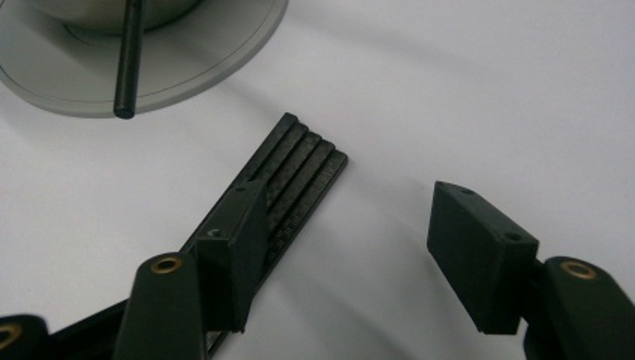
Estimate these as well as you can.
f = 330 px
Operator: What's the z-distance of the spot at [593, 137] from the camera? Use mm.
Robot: 128 millimeters
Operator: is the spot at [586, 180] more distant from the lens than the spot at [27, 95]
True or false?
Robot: false
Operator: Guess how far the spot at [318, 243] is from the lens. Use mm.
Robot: 116 millimeters
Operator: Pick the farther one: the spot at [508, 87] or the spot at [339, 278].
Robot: the spot at [508, 87]
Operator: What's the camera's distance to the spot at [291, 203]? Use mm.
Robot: 118 millimeters
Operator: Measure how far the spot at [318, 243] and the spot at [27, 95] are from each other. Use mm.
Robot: 152 millimeters
